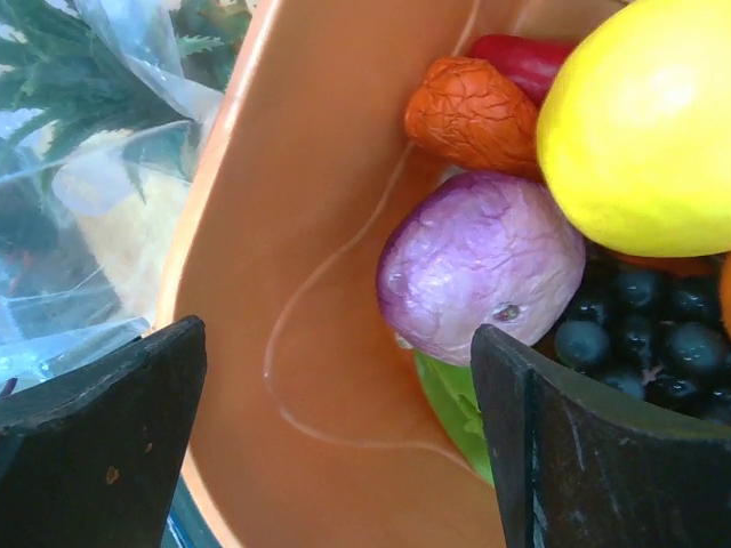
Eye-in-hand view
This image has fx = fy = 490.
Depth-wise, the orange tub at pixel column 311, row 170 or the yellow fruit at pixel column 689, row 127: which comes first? the yellow fruit
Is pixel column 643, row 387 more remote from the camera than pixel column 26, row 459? yes
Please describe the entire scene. An orange-tan container holds several produce-like items, including a large yellow one, a wrinkled purple one, a wrinkled orange one and a cluster of dark, round, grape-like pieces. Two dark gripper fingers extend into view from the bottom of the image. Outside the container, at the left, there is clear plastic over a surface with a green leafy pattern.
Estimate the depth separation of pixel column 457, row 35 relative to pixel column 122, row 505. 0.093 metres
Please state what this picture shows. The picture shows two dark gripper fingers over an orange-tan container holding a colourful assortment of items that resemble fruit and vegetables.
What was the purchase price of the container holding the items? The photo cannot show its price.
